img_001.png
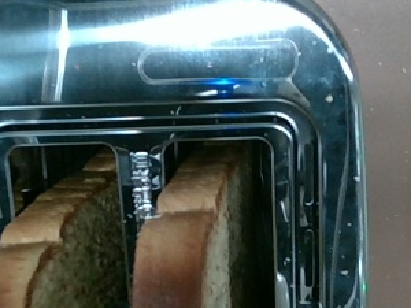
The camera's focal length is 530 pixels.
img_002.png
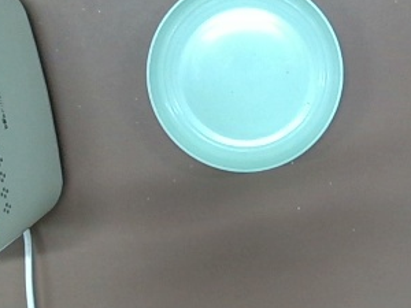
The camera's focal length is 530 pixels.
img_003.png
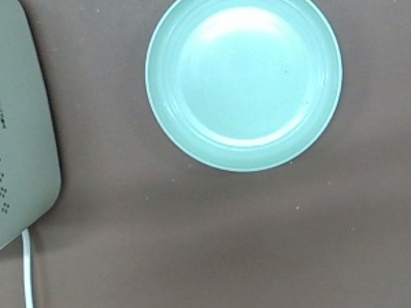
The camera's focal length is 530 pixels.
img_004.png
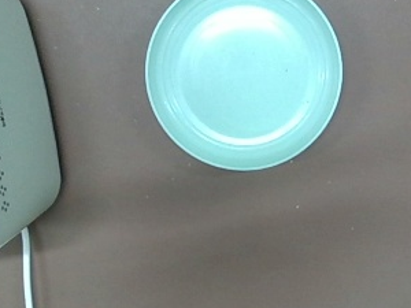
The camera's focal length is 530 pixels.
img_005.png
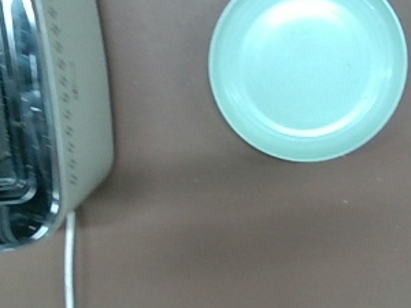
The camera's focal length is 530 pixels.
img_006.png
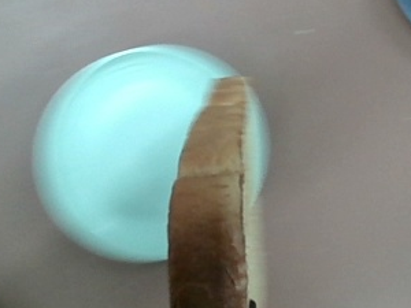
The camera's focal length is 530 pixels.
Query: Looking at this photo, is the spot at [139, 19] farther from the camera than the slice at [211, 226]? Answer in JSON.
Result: {"result": true}
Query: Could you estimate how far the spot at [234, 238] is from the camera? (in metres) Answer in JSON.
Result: {"result_m": 0.131}
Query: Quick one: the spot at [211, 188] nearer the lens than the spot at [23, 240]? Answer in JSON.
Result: {"result": true}
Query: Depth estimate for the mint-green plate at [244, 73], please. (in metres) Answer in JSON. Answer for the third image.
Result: {"result_m": 0.552}
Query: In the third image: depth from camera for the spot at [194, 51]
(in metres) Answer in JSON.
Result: {"result_m": 0.550}
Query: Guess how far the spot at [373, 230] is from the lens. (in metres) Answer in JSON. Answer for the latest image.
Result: {"result_m": 0.578}
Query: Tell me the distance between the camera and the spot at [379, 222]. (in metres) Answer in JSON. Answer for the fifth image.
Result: {"result_m": 0.582}
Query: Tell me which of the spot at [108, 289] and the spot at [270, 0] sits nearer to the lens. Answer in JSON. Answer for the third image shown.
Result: {"result": "spot at [270, 0]"}
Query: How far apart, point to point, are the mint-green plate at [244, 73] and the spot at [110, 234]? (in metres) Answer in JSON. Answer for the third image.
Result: {"result_m": 0.234}
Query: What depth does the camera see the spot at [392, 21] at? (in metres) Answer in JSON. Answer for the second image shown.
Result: {"result_m": 0.535}
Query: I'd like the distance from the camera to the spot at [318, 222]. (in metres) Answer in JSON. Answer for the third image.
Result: {"result_m": 0.586}
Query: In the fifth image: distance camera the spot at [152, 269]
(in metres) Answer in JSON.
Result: {"result_m": 0.614}
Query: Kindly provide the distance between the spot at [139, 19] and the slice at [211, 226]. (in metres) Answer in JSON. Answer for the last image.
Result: {"result_m": 0.401}
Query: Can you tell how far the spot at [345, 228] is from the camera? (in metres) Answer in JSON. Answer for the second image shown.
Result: {"result_m": 0.585}
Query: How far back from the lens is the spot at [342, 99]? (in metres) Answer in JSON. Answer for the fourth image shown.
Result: {"result_m": 0.556}
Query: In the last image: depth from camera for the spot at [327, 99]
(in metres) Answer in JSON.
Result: {"result_m": 0.542}
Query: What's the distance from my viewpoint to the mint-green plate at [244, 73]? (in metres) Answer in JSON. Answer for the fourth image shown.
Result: {"result_m": 0.551}
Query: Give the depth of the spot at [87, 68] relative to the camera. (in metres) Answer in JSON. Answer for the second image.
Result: {"result_m": 0.571}
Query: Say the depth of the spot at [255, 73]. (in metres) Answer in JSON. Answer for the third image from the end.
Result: {"result_m": 0.550}
